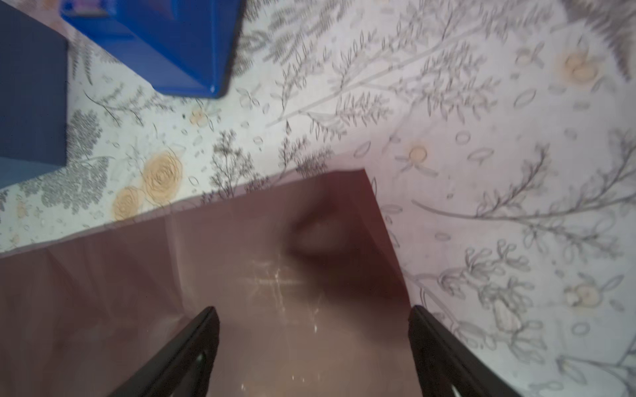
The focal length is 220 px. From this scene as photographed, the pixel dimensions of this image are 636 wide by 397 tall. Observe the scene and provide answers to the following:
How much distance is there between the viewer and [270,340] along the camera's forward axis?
0.13 metres

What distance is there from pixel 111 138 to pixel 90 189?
0.151ft

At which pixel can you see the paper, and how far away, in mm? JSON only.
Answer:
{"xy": [241, 275], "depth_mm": 143}

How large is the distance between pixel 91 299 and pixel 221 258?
0.13 meters

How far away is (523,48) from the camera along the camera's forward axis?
11.1 cm

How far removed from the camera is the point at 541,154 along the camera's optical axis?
0.343ft

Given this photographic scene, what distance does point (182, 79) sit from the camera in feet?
0.47

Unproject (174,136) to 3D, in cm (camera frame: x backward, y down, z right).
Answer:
(-17.0, -4.1, -10.8)

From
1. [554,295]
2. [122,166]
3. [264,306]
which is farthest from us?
[122,166]

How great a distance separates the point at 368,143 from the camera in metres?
0.13

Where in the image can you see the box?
[30, 86]

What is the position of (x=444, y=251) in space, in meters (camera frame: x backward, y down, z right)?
(-0.112, 0.027, 0.065)

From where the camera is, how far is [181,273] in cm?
15.6

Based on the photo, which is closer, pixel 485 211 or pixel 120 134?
pixel 485 211

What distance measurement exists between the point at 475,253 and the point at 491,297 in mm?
20

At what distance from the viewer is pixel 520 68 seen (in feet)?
0.36

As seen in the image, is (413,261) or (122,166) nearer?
(413,261)

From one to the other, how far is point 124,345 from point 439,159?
24.6 centimetres

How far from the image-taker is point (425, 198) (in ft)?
0.38
